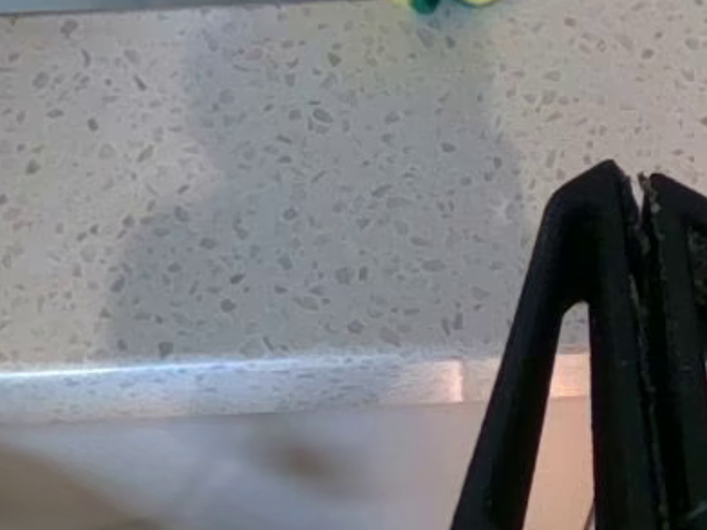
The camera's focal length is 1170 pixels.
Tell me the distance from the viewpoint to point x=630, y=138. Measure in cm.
~30.8 cm

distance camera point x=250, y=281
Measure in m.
~0.308 m

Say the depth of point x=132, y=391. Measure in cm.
~31.3 cm

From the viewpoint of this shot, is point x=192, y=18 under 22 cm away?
No

